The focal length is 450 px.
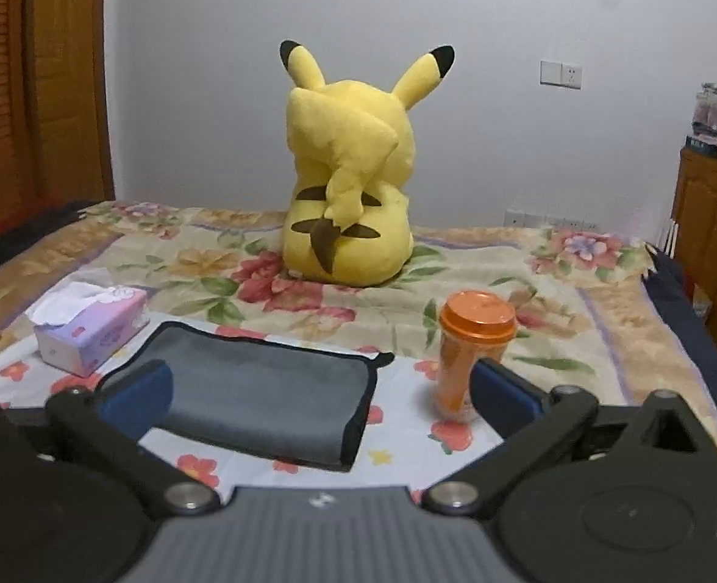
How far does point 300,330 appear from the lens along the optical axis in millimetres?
673

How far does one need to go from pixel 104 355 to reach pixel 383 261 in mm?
483

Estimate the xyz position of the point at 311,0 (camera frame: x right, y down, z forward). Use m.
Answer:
(-0.162, -1.105, 1.456)

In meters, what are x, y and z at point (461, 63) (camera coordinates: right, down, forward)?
(0.397, -0.835, 1.490)

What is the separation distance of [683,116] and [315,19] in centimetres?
153.4

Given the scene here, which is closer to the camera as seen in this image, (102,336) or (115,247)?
(102,336)

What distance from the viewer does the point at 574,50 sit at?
1381 millimetres

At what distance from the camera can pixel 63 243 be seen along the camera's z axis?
0.823m

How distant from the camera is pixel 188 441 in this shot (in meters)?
0.427

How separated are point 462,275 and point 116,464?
2.716ft

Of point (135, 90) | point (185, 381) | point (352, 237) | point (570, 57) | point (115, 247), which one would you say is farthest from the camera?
point (135, 90)

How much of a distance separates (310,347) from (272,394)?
0.420 ft

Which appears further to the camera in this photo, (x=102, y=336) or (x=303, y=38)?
(x=303, y=38)

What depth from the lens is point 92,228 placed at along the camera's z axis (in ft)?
2.986

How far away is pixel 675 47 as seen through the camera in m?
1.260

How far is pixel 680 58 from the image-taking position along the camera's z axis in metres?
1.273

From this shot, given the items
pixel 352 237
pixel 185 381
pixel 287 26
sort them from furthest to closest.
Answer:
pixel 287 26
pixel 352 237
pixel 185 381

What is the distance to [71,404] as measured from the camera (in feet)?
0.254

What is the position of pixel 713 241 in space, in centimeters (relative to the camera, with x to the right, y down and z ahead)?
(127.3, -14.7, 123.5)

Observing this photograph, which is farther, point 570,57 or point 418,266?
point 570,57

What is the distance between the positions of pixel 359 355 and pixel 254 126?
1.436 meters

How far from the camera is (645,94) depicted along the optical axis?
4.544 ft

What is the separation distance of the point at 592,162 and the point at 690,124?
1.640ft
